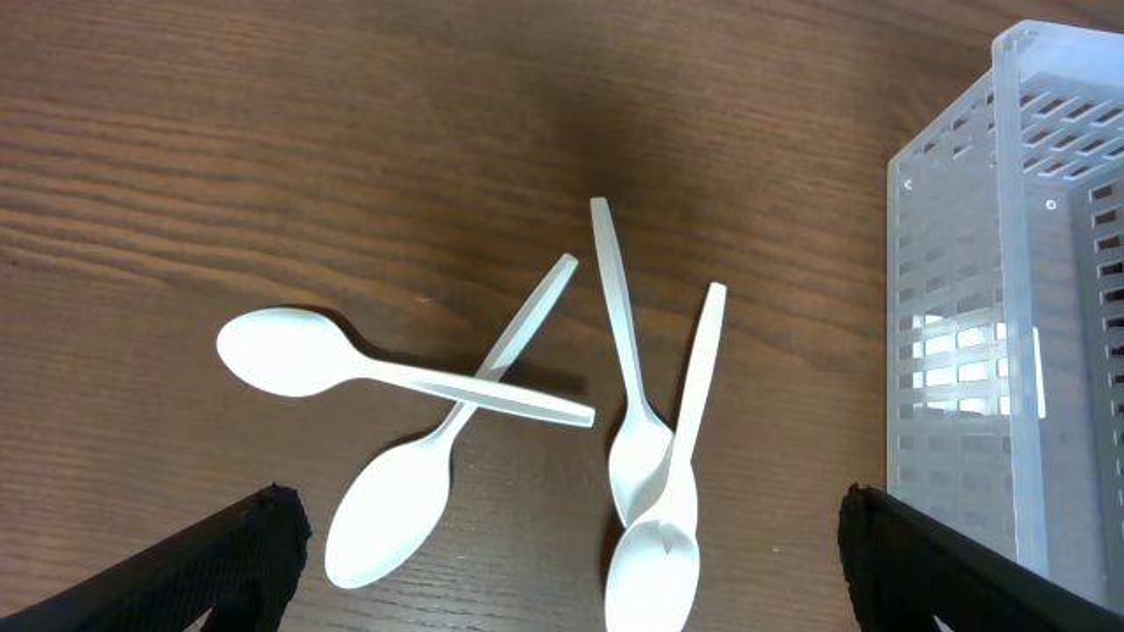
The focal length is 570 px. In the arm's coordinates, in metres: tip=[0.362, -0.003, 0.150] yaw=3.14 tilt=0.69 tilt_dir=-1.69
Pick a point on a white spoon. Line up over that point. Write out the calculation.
White spoon: at (392, 506)
Spot straight below the gripper: (528, 475)
Offset right in the image ~ -0.056 m
Offset up in the image ~ -0.012 m
Image right, in the arm's axes = (cos(yaw), sin(yaw)) = (cos(3.14), sin(3.14)) = (-1.000, 0.002)
Image up, in the arm's axes = (-sin(yaw), cos(yaw)) = (-0.002, -1.000)
Move = offset right * image right + offset up * image up = -0.056 * (-1.000, 0.002) + (-0.012) * (-0.002, -1.000) = (0.056, 0.012) m
Target = tip + move = (0.362, -0.003) + (0.056, 0.012) = (0.418, 0.009) m
Length of the move = sqrt(0.056**2 + 0.012**2) = 0.057 m
Already lined up (within 0.02 m)? 0.057 >= 0.02, so no
